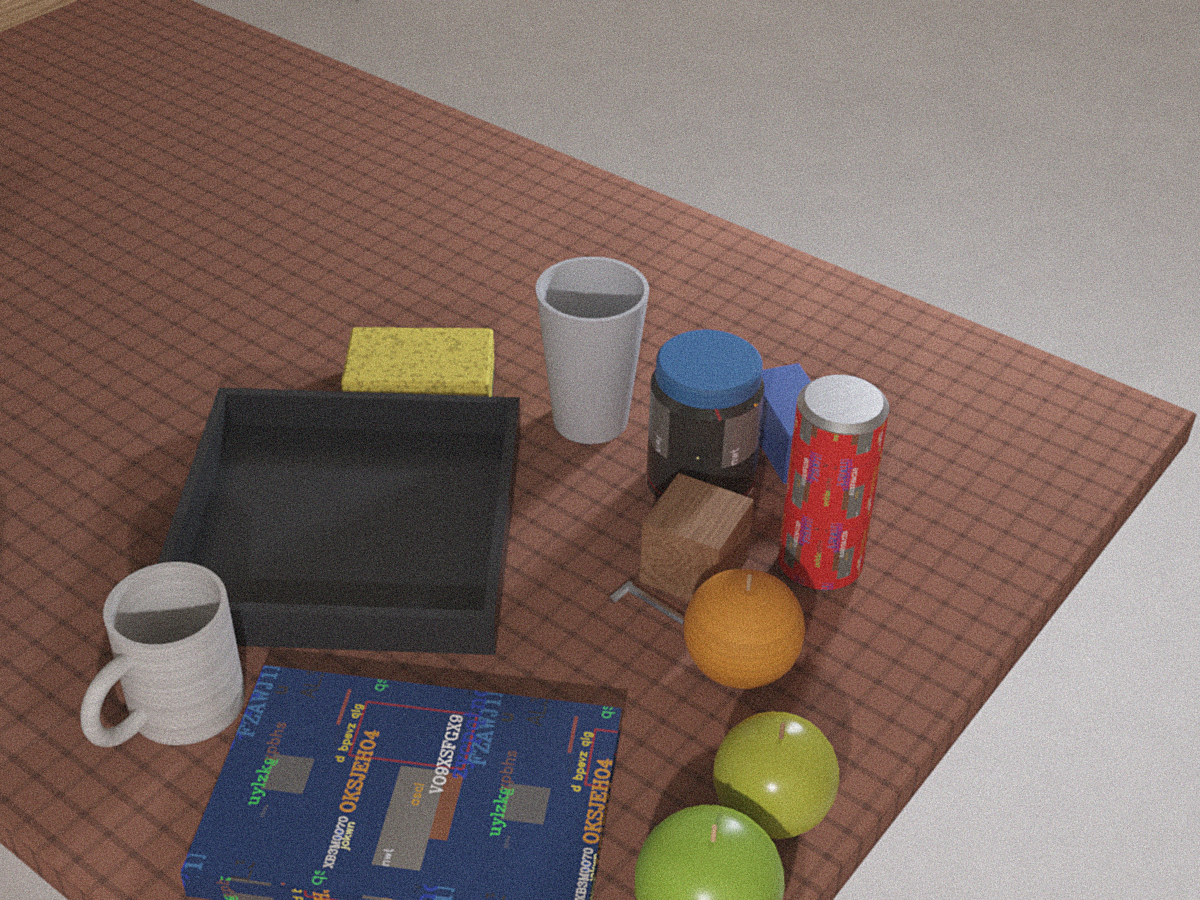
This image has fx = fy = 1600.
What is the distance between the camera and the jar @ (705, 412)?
38.6 inches.
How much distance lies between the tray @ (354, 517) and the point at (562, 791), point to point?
approx 10.6 inches
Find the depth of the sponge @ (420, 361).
I'd say 43.4 inches.
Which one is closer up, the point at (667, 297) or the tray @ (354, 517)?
The tray @ (354, 517) is closer.
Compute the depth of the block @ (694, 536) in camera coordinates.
Somewhere near 37.4 inches.
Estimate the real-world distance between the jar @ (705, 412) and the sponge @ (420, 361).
Approximately 9.0 inches.
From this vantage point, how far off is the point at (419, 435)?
Close to 43.0 inches.
